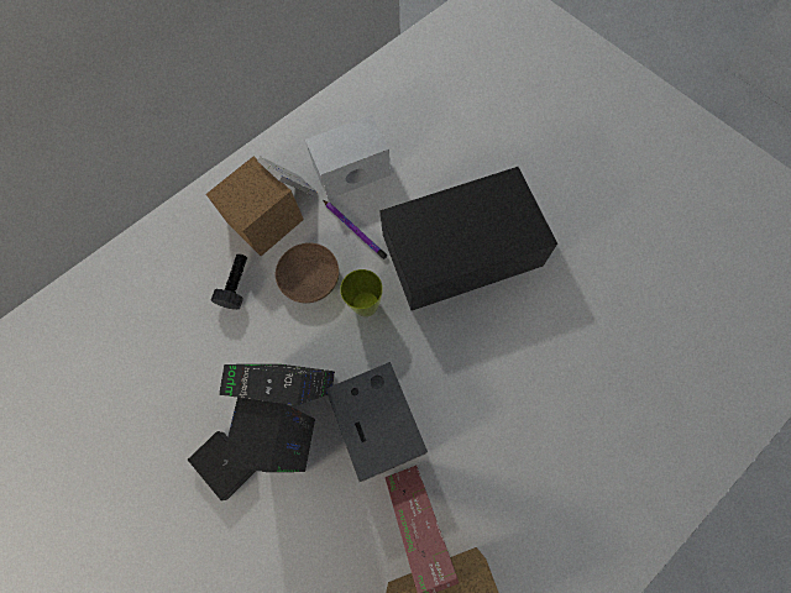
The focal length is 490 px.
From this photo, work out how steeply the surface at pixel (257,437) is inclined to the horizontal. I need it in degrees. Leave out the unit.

0

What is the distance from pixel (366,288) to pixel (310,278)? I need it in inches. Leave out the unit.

3.2

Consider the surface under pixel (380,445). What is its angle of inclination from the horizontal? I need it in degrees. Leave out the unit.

0

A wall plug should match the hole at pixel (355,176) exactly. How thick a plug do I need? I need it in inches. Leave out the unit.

1.2

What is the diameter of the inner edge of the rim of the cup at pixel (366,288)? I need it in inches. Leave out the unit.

1.9

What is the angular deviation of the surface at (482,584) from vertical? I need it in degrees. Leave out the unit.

90

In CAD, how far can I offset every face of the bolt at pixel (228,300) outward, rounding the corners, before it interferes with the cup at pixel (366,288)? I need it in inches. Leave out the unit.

5.5

